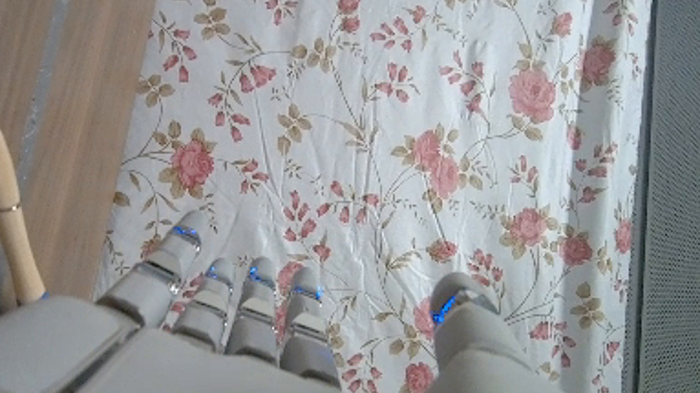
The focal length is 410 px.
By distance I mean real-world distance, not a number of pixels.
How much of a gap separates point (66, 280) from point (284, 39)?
436 millimetres

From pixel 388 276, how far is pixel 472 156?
0.230 meters

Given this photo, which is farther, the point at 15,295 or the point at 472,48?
the point at 472,48

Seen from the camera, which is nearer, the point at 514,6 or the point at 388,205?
the point at 388,205

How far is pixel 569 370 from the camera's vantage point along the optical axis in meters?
0.722

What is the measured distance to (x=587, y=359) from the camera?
2.366 ft

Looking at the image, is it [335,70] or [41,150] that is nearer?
[41,150]

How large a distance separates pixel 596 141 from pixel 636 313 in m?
0.921

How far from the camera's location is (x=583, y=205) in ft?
2.566

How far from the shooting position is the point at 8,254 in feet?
0.651

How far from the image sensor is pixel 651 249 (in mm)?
1484

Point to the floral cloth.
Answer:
[415, 103]

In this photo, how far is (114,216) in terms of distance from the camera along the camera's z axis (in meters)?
0.487

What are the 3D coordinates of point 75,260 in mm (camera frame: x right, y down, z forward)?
(-274, 57, 360)

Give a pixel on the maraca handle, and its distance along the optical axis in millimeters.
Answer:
(4, 201), 186 millimeters

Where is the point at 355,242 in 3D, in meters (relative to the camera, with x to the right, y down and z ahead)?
(0.004, 0.065, 0.613)

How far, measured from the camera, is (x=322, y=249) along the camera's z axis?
592mm

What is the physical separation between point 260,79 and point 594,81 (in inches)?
23.44

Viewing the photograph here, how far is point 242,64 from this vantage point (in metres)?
0.595
